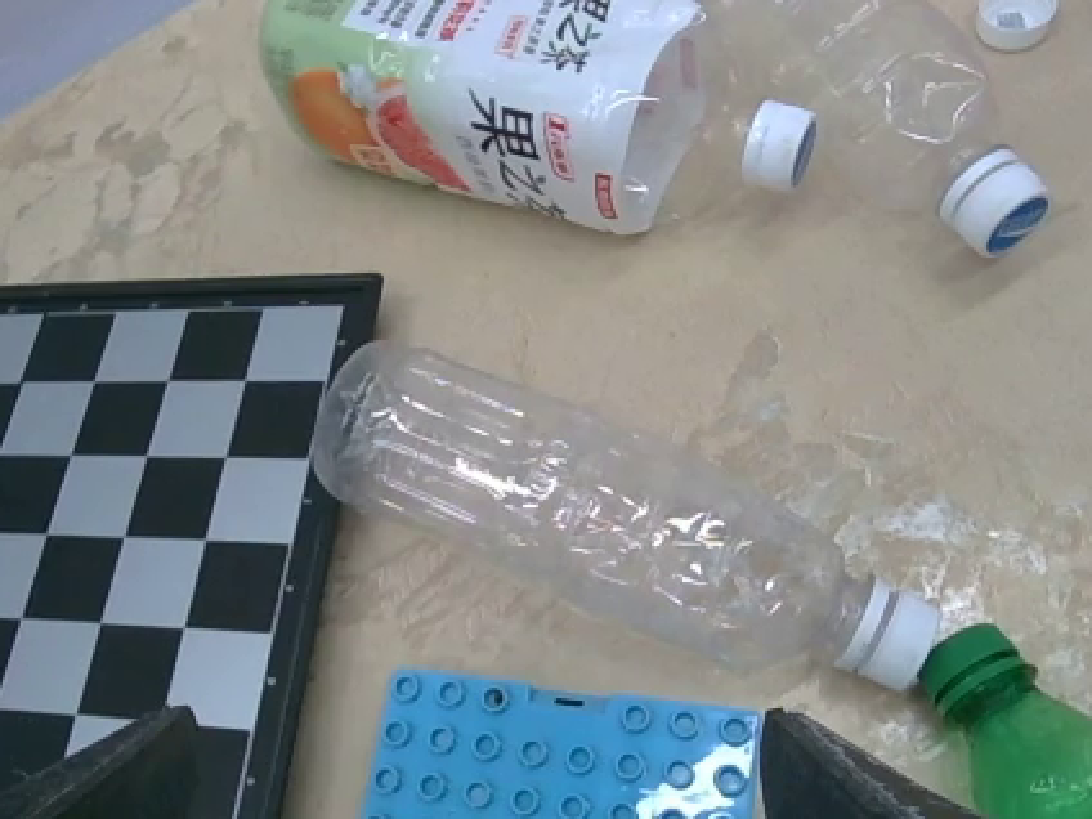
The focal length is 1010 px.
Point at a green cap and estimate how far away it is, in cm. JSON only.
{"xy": [974, 652], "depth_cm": 30.6}
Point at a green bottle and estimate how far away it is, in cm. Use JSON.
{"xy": [1057, 776], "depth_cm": 27.8}
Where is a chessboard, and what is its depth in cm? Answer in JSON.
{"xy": [99, 549], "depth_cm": 39.1}
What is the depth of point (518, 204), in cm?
42.1
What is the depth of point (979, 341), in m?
0.375
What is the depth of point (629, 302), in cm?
41.2
